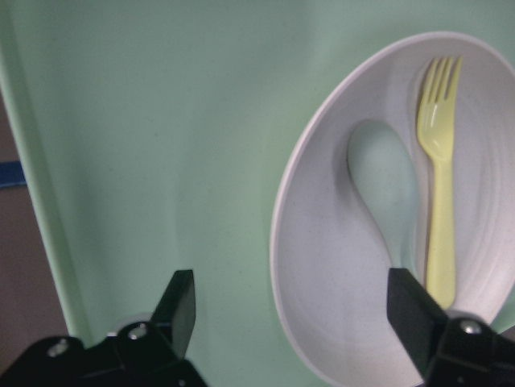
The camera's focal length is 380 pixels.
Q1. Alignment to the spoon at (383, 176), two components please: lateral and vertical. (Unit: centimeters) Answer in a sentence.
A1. Adjust 4.9 cm right and 3.8 cm up.

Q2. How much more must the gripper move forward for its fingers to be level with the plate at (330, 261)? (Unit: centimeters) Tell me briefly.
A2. Estimated 4.8 cm.

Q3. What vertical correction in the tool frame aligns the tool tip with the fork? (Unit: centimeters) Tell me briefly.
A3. Around 6.7 cm up, I think.

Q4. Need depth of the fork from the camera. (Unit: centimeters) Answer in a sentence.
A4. I'd say 21.3 cm.

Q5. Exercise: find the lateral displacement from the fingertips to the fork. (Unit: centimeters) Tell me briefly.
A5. Roughly 8.4 cm right for the fork.

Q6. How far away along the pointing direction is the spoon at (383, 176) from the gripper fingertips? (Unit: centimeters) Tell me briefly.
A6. 4.5 cm from the fingertips.

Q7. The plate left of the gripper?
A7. no

